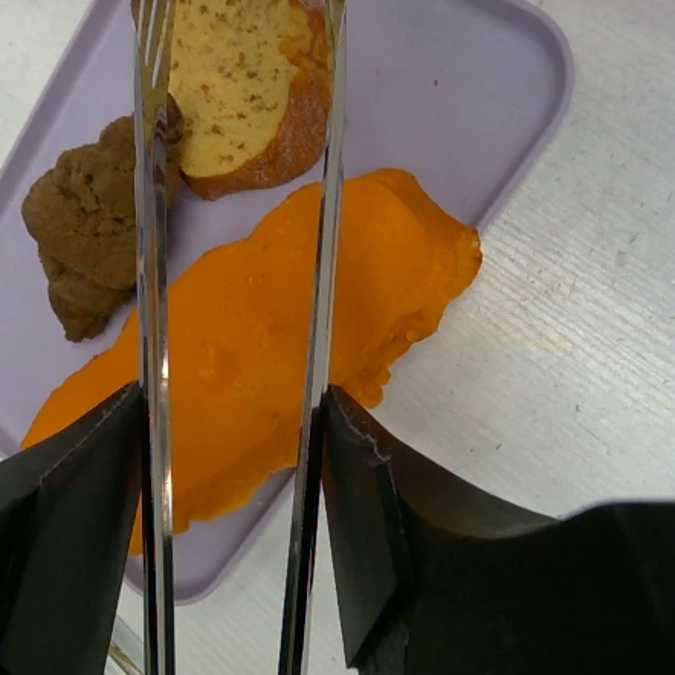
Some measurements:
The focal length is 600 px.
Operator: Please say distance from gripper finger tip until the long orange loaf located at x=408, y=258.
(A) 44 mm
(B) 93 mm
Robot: (B)
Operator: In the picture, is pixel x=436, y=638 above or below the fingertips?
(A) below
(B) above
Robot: (A)
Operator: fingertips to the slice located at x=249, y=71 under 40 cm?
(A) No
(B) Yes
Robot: (B)
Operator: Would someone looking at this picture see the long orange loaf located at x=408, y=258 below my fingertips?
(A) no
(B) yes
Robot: (A)
